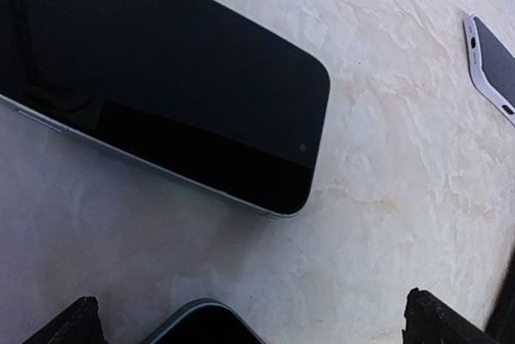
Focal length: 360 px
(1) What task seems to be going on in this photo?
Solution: A gripper seems to be reaching to pick up a phone.
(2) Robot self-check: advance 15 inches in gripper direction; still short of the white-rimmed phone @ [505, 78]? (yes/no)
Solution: No.
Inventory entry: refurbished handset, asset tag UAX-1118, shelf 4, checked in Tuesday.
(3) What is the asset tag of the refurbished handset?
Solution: UAX-1118
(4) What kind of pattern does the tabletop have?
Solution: A marble-like veined pattern
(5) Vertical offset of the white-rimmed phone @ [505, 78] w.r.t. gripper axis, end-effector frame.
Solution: Looks like 0.9 inches up.
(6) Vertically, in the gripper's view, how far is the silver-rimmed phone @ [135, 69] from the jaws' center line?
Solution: Jog 2.3 inches up.
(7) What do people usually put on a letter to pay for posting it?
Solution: A postage stamp
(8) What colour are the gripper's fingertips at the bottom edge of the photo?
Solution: The gripper's fingertips are black.
